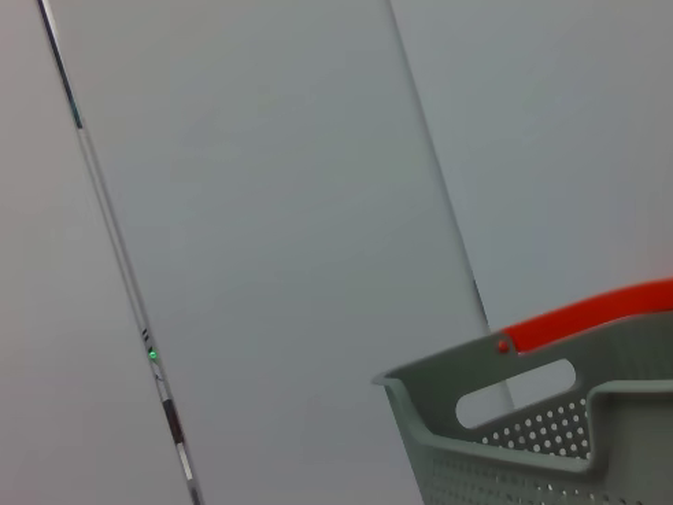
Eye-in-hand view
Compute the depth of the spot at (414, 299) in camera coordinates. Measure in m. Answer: Approx. 0.914 meters.
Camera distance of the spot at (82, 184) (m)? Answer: Approx. 0.826 meters.
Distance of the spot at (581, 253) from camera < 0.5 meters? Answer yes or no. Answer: No.
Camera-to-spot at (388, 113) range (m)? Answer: Approx. 0.930 meters.
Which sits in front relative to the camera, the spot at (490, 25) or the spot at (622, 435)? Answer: The spot at (622, 435).
